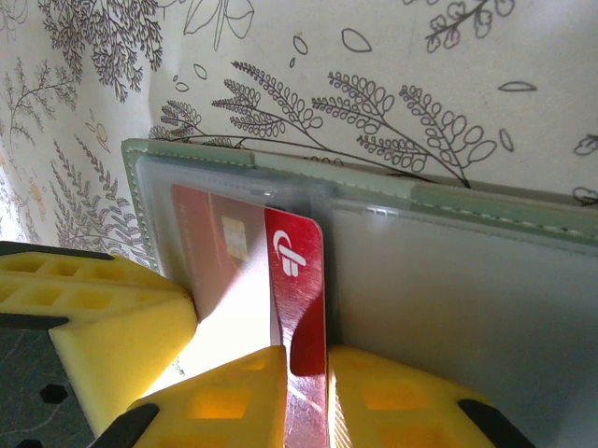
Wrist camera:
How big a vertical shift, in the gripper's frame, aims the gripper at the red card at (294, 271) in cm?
2.6 centimeters up.

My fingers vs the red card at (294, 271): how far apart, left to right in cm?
0.3 centimeters to the left.

